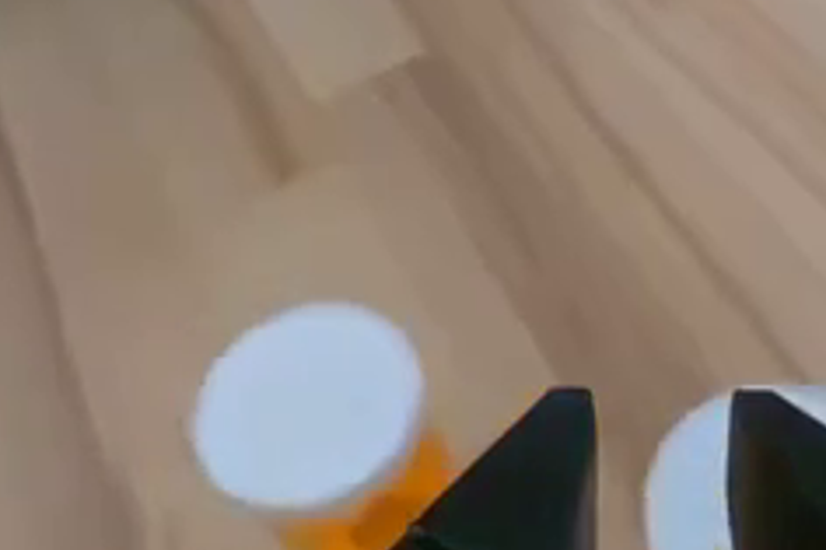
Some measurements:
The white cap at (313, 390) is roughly 1.7 in across.
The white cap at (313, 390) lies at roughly 8.6 in from the camera.
